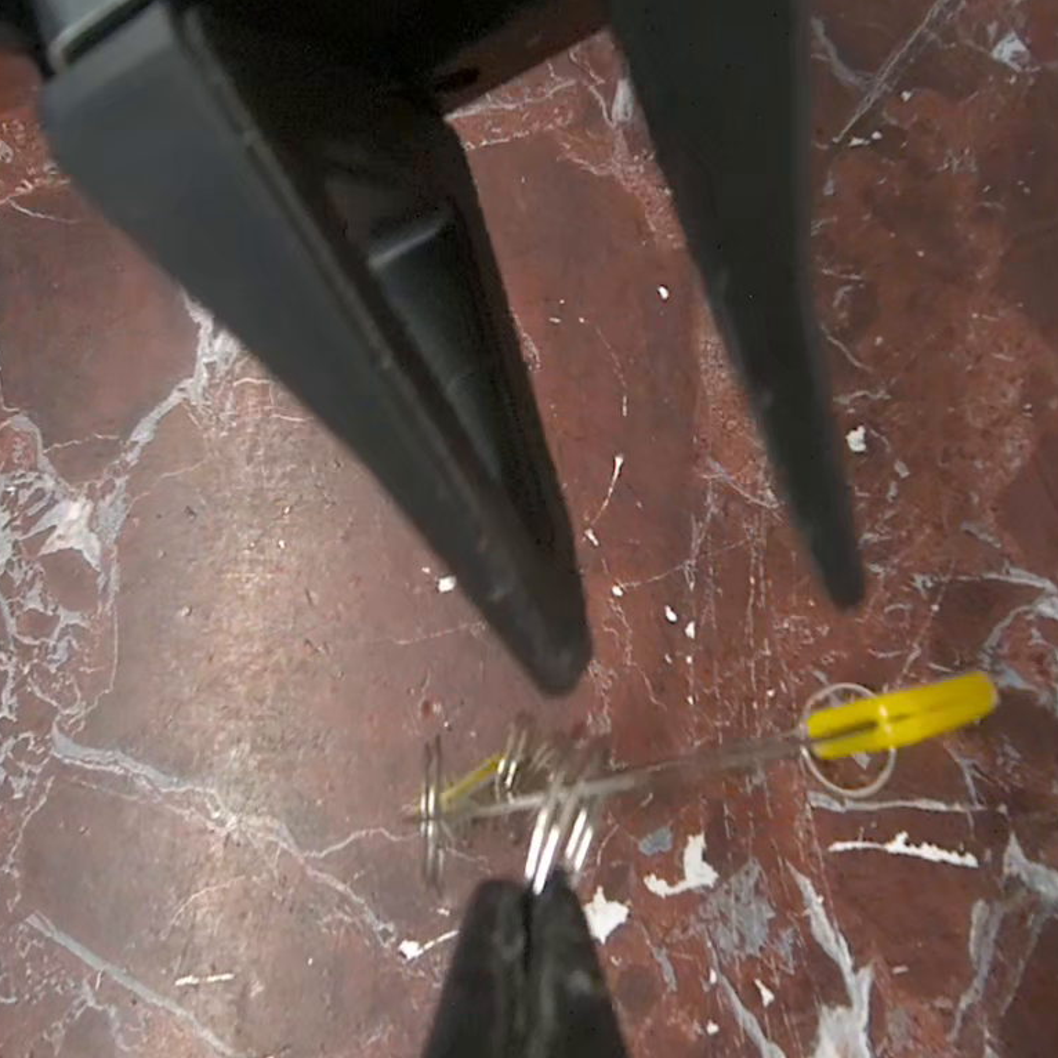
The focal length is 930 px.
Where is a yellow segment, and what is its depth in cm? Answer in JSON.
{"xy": [909, 714], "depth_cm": 22.1}
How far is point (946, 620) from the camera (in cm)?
22.9
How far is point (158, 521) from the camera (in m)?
0.269
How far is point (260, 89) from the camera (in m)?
0.089
